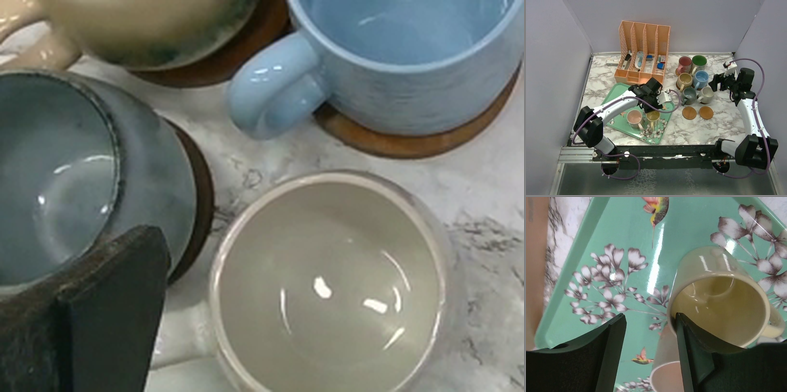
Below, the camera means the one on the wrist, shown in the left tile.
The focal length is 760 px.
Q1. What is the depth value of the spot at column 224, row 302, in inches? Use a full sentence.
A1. The spot at column 224, row 302 is at a depth of 10.1 inches.

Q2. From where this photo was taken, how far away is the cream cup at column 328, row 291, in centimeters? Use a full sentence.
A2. From the viewpoint of this photo, the cream cup at column 328, row 291 is 32.2 centimeters away.

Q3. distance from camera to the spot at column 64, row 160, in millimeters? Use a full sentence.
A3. The spot at column 64, row 160 lies at roughly 351 millimeters from the camera.

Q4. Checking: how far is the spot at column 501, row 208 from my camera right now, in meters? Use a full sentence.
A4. The spot at column 501, row 208 sits 0.332 meters from the camera.

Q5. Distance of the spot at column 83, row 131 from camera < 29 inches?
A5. Yes

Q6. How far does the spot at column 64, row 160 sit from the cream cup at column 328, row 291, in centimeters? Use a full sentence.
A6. The vector from the cream cup at column 328, row 291 to the spot at column 64, row 160 has a length of 13.0 centimeters.

